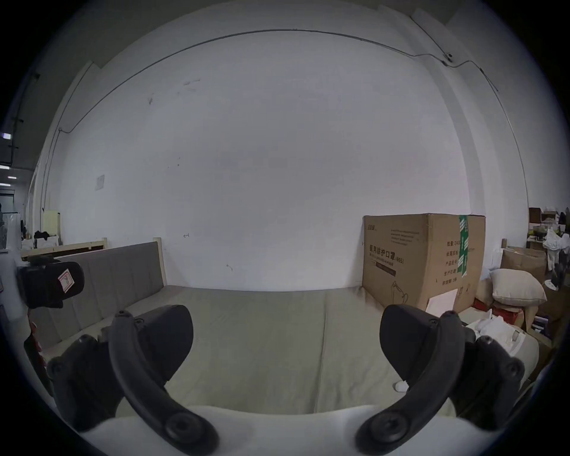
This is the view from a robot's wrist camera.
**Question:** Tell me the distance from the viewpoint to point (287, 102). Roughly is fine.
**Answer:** approx. 106 centimeters

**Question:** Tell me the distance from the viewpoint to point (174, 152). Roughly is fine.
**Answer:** approx. 109 centimeters

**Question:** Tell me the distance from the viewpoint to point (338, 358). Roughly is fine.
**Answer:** approx. 45 centimeters

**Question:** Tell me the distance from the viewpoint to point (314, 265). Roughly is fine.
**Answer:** approx. 110 centimeters

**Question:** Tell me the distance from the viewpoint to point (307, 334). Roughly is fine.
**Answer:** approx. 61 centimeters

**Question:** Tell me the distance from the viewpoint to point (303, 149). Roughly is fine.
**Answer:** approx. 107 centimeters

